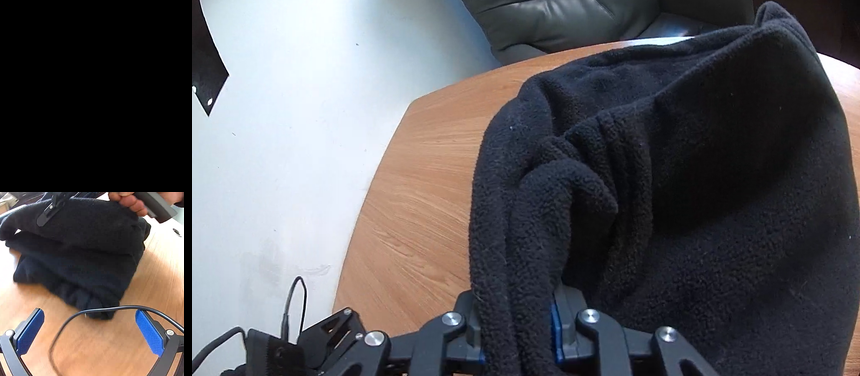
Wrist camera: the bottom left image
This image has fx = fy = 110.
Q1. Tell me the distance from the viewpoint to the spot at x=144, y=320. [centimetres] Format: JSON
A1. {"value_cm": 9.7}

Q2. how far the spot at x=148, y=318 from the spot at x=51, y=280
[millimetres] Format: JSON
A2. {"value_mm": 188}

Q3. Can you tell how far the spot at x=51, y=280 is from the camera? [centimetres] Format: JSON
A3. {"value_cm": 21.5}

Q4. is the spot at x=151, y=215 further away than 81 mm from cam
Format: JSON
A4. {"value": true}

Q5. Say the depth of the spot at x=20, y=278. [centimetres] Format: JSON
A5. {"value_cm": 20.5}

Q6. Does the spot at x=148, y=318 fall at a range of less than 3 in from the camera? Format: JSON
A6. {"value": false}

